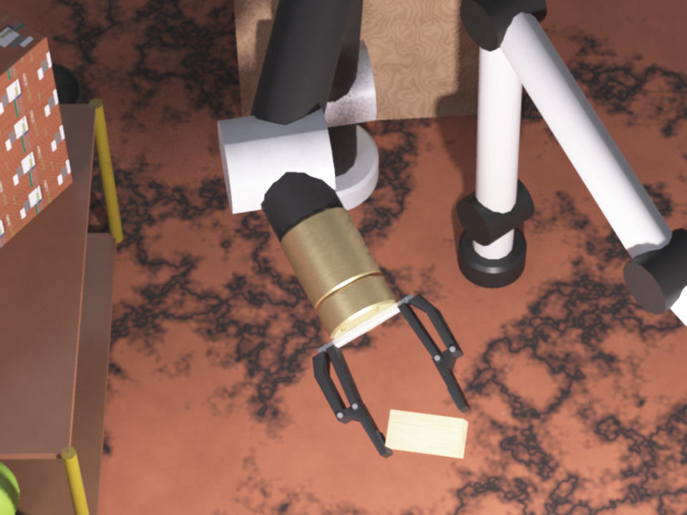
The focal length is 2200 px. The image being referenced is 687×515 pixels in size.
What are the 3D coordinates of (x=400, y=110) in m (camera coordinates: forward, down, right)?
(2.387, -0.160, 0.062)

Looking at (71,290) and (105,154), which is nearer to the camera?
(71,290)

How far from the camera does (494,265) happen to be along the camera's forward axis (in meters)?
2.239

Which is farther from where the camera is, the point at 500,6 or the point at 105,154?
the point at 105,154

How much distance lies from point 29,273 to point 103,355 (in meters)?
0.220

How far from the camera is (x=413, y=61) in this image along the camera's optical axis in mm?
2323

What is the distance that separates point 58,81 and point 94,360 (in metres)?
0.374

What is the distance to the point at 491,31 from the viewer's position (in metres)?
1.957

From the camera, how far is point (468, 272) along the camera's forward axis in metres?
2.256

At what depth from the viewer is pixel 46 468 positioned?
213.3cm

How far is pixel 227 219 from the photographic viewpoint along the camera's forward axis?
2.320 metres

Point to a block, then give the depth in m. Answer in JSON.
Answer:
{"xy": [426, 433], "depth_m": 1.851}

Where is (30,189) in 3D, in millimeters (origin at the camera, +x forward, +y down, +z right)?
(2016, -63, -287)

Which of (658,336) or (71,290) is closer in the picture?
(71,290)

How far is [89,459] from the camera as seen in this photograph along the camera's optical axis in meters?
2.138

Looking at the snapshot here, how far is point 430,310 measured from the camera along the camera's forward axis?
1.869 meters

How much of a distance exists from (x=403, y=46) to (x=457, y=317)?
293 millimetres

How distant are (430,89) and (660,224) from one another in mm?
520
